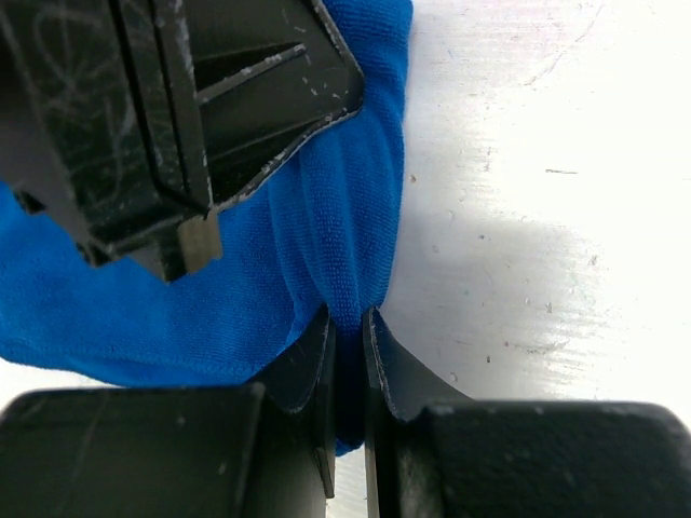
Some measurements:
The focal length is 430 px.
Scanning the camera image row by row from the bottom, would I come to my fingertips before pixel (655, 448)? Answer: No.
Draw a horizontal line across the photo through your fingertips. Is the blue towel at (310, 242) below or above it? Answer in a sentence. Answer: The blue towel at (310, 242) appears above the fingertips in the photo.
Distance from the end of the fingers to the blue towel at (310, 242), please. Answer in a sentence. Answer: Measured at the fingertips, my distance to the blue towel at (310, 242) is 0.03 m.
